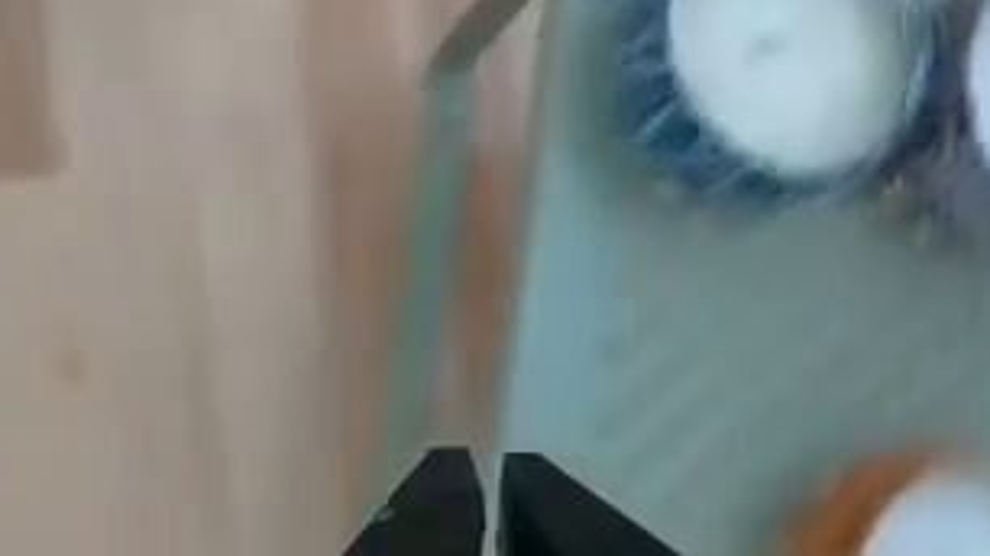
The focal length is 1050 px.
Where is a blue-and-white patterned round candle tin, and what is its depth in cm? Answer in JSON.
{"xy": [771, 17], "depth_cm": 21.4}
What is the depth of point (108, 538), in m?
0.354
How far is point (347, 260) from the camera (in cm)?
37.5
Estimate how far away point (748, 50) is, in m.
0.212
